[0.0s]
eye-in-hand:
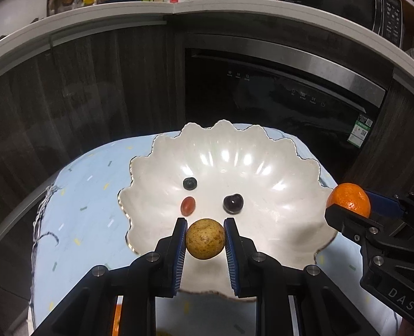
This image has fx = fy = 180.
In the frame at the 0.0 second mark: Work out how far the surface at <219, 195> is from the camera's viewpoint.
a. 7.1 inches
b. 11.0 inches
b. 11.0 inches
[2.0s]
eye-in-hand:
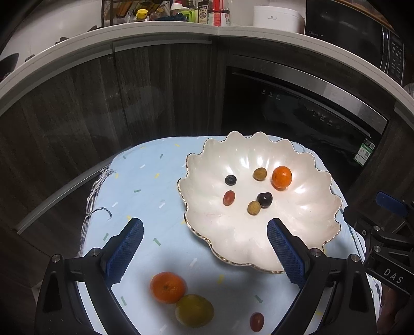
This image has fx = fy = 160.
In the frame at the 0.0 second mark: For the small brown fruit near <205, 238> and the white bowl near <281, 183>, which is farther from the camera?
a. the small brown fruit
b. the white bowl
b. the white bowl
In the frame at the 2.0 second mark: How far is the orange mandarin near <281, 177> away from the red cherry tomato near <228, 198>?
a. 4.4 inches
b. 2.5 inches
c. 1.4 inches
a. 4.4 inches
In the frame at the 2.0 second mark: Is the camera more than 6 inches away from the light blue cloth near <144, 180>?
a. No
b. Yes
b. Yes
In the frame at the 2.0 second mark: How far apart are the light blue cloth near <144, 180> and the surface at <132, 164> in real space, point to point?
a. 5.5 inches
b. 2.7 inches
b. 2.7 inches
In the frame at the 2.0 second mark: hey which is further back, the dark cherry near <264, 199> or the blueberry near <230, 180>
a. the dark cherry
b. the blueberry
b. the blueberry
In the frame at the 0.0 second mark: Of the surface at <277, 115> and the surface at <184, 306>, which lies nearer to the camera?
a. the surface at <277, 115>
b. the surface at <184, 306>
b. the surface at <184, 306>
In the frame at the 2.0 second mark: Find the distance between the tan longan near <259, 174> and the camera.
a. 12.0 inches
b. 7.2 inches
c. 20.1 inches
a. 12.0 inches
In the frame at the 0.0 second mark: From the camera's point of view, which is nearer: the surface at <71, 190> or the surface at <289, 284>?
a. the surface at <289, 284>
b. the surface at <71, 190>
a. the surface at <289, 284>
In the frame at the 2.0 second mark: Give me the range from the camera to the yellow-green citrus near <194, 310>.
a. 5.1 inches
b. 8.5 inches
a. 5.1 inches
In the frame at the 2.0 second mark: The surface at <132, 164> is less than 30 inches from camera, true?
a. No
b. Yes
b. Yes
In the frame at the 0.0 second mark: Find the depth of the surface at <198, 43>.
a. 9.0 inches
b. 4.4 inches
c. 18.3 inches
c. 18.3 inches
